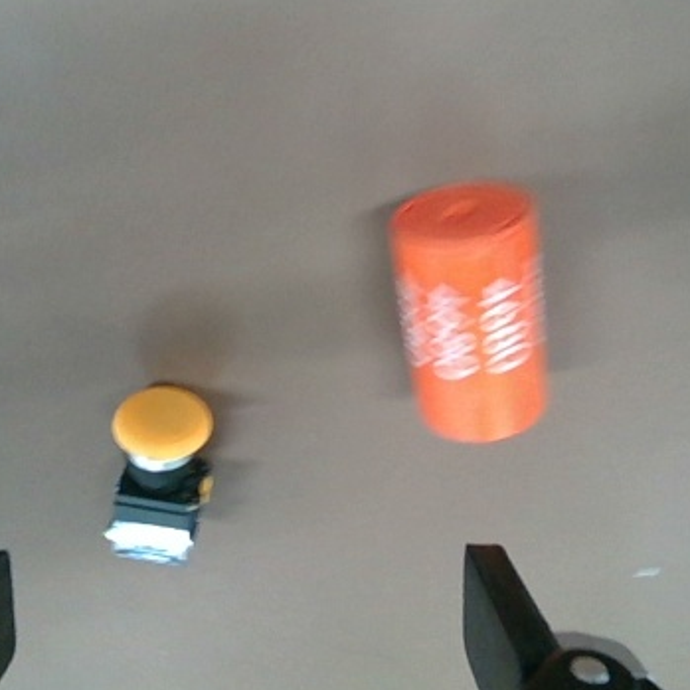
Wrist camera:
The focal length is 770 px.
For the yellow-capped button seen at x=163, y=424 to get to the orange cylinder seen at x=463, y=238, it must be dragged across the image to the right.
Vertical direction of the orange cylinder seen at x=463, y=238 from the yellow-capped button seen at x=163, y=424 in the frame: up
